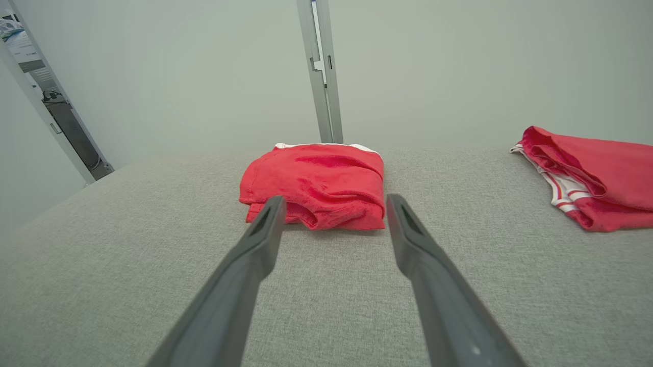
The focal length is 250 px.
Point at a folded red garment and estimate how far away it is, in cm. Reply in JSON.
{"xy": [316, 179], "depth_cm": 28.2}
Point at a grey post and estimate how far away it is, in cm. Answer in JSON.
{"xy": [317, 74], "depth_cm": 72.6}
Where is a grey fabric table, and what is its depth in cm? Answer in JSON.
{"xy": [102, 265], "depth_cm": 28.9}
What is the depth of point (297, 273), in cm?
23.6
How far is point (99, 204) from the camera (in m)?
0.424
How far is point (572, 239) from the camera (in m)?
0.223
